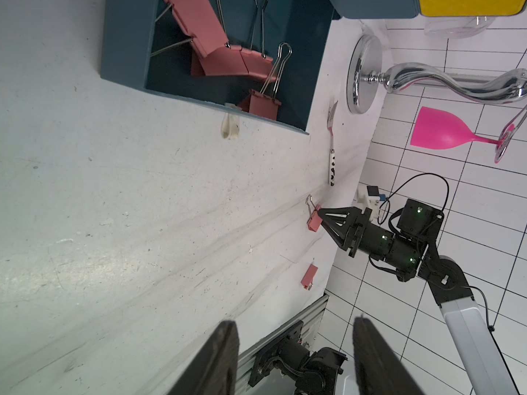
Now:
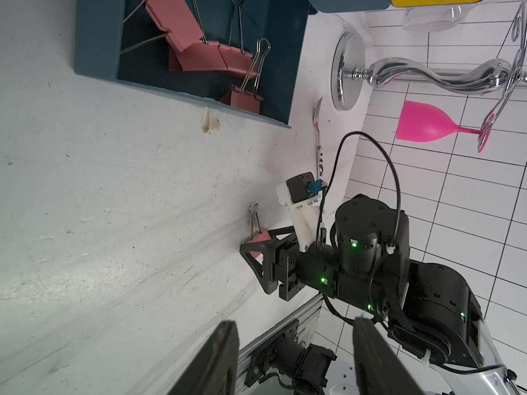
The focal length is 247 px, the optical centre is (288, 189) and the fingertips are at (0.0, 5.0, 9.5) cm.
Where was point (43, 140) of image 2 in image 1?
[67, 144]
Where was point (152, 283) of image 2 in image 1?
[165, 284]
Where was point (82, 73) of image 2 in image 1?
[107, 77]
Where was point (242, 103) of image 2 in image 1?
[260, 107]
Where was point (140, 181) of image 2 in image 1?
[158, 184]
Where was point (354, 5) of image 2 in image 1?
[381, 13]
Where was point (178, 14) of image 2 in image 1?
[204, 19]
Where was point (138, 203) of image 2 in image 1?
[155, 206]
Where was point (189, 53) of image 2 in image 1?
[212, 58]
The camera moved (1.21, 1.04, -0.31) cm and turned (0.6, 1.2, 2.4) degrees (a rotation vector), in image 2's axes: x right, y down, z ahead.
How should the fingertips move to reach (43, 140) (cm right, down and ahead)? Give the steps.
Same point in image 1: (67, 144)
Lens distortion: small
Without the rotation = (67, 144) rotated by (-0.6, -1.2, -2.4) degrees = (56, 155)
Parallax in y = 155 - 140 = 15 px
Pixels from centre = 155 - 189 = -34 px
Depth = (focal length × move down - pixels from centre × move ahead) / parallax = (247 × 1.04 - (-34) × (-0.31)) / 15 = (256.88 - 10.54) / 15 = 246.34 / 15 = 16.4 cm
Right of the camera ≈ -16.3 cm
Down from the camera ≈ -3.1 cm
From the fingertips = (right, down, depth) - fingertips = (-16.3, -3.1, 16.4) - (0.0, 5.0, 9.5) = (-16.3, -8.1, 6.9) cm
Between the fingers? no
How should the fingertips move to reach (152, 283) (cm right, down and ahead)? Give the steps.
Same point in image 1: (165, 284)
Lens distortion: small
Without the rotation = (165, 284) rotated by (-0.6, -1.2, -2.4) degrees = (162, 293)
Parallax in x = 162 - 152 = 10 px
Pixels from centre = 162 - 288 = -126 px
Depth = (focal length × move right - pixels from centre × move ahead) / parallax = (247 × 1.21 - (-126) × (-0.31)) / 10 = (298.87 - 39.06) / 10 = 259.81 / 10 = 26.0 cm
Right of the camera ≈ -14.3 cm
Down from the camera ≈ 9.2 cm
From the fingertips = (right, down, depth) - fingertips = (-14.3, 9.2, 26.0) - (0.0, 5.0, 9.5) = (-14.3, 4.2, 16.5) cm
Between the fingers? no
